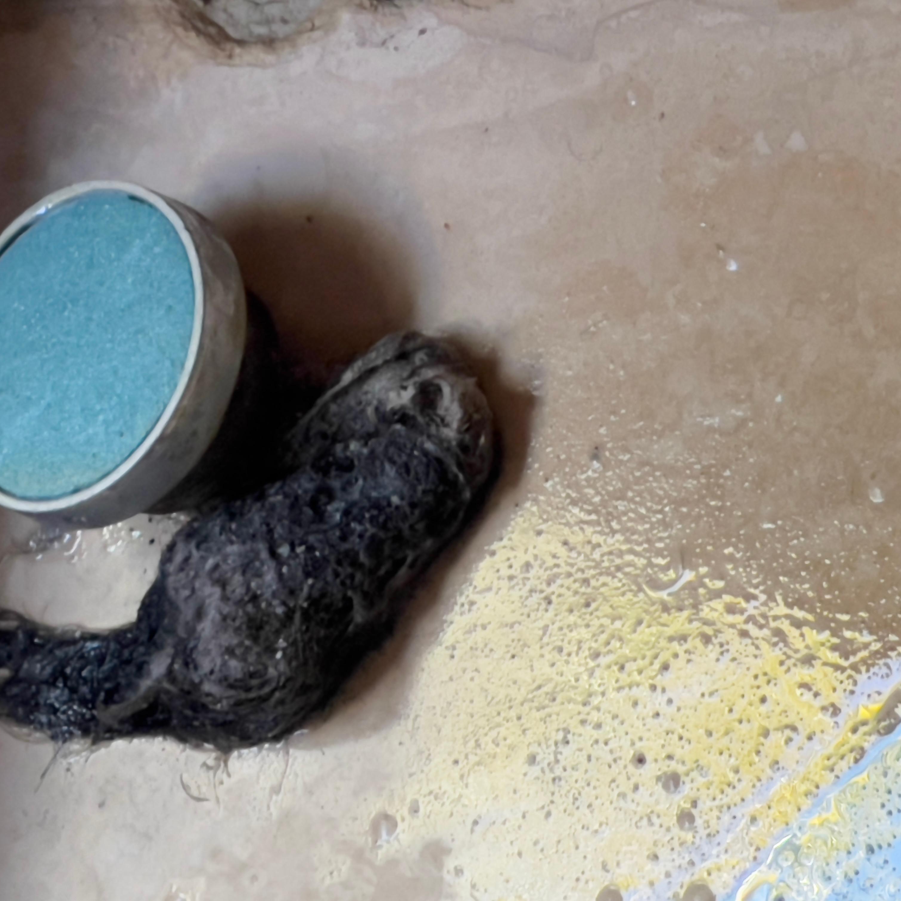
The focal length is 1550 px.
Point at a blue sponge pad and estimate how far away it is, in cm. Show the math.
Location: (74, 345)
Endpoints: (7, 492), (142, 201)
Span in the image = √((142 - 7)² + (492 - 201)²) = 321 px
Real span ≈ 7.1 cm
Distance from the camera = focal length · real span / span in the image = 1550 · 7.1 / 321 = 34.3 cm
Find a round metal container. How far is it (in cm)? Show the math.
Location: (184, 402)
Endpoints: (54, 520), (210, 225)
Span in the image = √((210 - 54)² + (520 - 225)²) = 334 px
Real span ≈ 7.3 cm
Distance from the camera = focal length · real span / span in the image = 1550 · 7.3 / 334 = 33.9 cm
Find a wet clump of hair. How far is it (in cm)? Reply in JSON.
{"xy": [244, 578], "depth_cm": 34.9}
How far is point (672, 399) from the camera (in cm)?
36.3
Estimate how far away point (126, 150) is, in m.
0.41
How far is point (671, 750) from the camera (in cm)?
34.4
